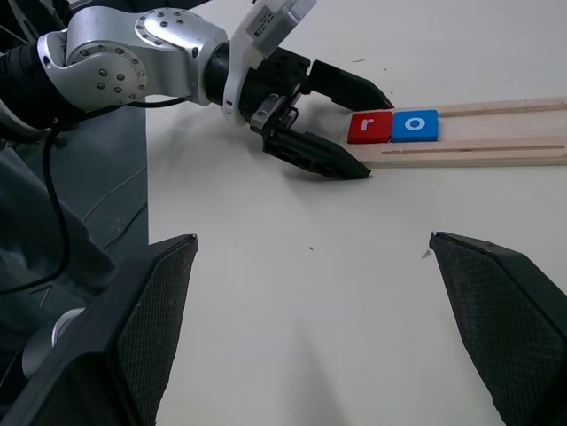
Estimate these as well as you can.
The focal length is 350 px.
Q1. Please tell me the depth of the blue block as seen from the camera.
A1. 0.26 m

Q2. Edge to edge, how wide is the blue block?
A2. 0.03 m

